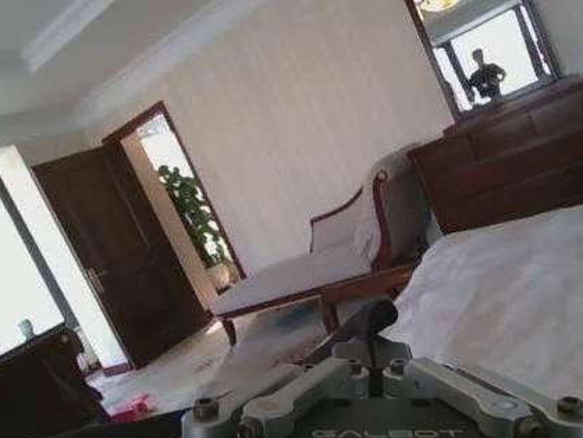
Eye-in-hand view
From this vantage point, how far off is pixel (39, 141)?
A) 9.76 metres
B) 4.99 metres
=> B)
From this vantage point, how far off is pixel (164, 14)?
A) 4.02 metres
B) 1.25 metres
C) 2.24 metres
D) 0.70 metres
=> A)
From this vantage point, how far off is pixel (27, 170)?
A) 10.45 metres
B) 4.82 metres
C) 2.22 metres
D) 22.68 metres
=> B)
